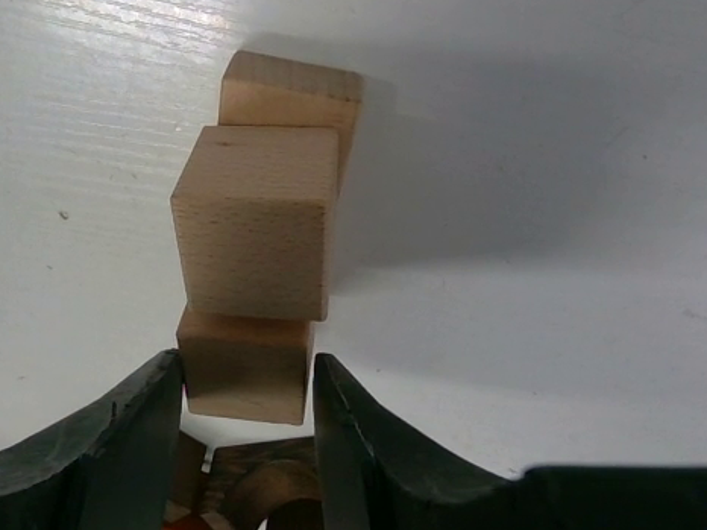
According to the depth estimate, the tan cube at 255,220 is 110 mm from the camera.
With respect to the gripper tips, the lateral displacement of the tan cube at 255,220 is 3 mm to the right.
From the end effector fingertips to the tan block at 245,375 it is 11 mm.
